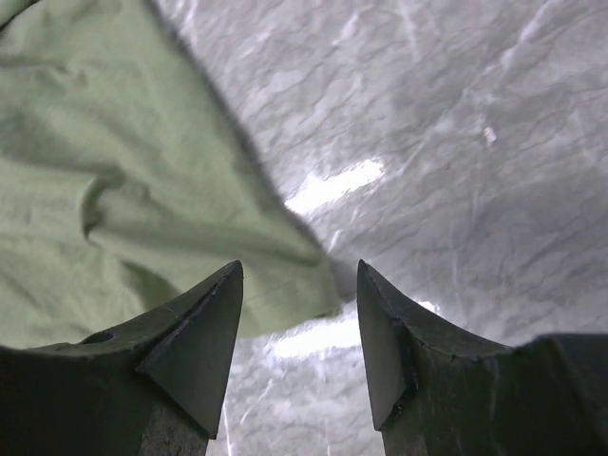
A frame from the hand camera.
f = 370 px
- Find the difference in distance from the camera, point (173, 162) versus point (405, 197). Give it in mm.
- 57 millimeters
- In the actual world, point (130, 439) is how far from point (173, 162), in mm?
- 196 millimeters
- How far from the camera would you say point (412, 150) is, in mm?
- 175 millimeters
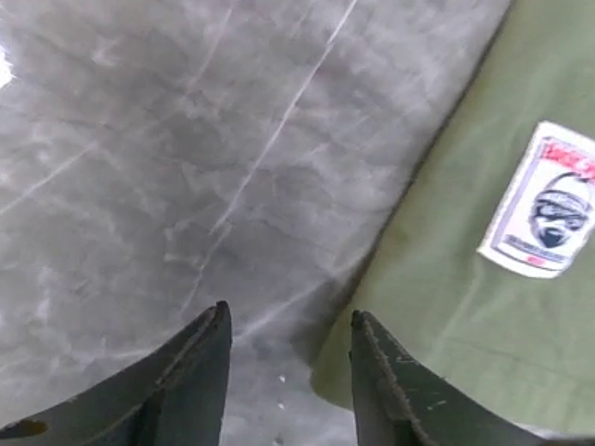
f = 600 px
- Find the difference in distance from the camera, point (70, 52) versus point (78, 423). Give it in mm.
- 49 millimeters
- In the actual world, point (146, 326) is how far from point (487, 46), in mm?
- 113 millimeters
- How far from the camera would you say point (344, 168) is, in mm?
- 153 millimeters
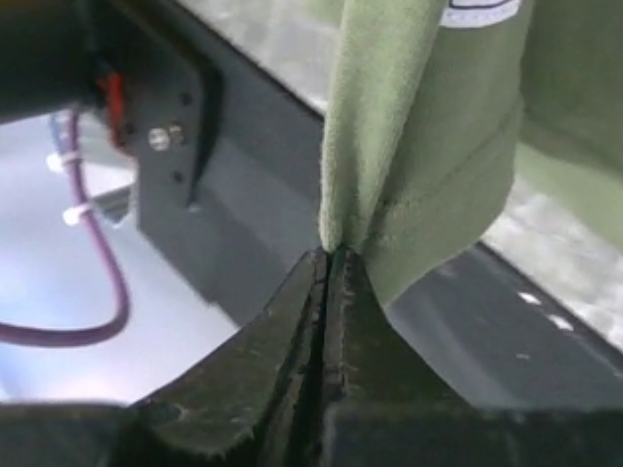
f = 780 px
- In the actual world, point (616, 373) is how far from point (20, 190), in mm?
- 449 millimeters
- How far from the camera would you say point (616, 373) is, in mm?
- 207 millimeters
